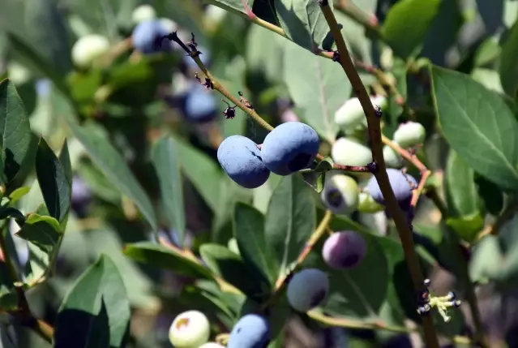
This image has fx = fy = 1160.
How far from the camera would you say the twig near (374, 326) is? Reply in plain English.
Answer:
The depth is 0.343 m.
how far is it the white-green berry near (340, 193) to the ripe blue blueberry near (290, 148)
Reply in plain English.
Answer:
Approximately 0.058 m.
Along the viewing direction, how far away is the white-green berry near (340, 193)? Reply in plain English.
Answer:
Maybe 0.312 m.
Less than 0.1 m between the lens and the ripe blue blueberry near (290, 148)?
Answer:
Nope.
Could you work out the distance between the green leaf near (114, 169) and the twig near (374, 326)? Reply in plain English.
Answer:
About 0.092 m, straight-line.
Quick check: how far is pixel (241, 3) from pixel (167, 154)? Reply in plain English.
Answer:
~0.101 m
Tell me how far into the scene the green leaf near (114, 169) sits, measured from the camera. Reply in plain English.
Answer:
Roughly 0.356 m from the viewpoint.
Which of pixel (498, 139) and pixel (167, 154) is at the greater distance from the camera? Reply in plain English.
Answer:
It's pixel (167, 154).
